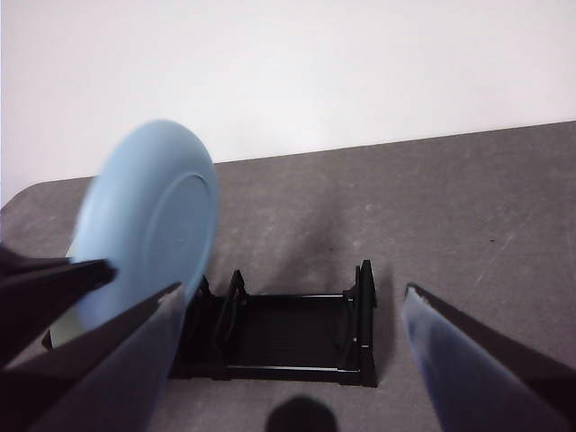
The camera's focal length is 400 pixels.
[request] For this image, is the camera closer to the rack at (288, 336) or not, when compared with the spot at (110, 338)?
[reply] No.
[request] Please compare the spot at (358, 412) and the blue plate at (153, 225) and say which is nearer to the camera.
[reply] blue plate at (153, 225)
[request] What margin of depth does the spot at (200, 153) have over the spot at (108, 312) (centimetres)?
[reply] 8.5
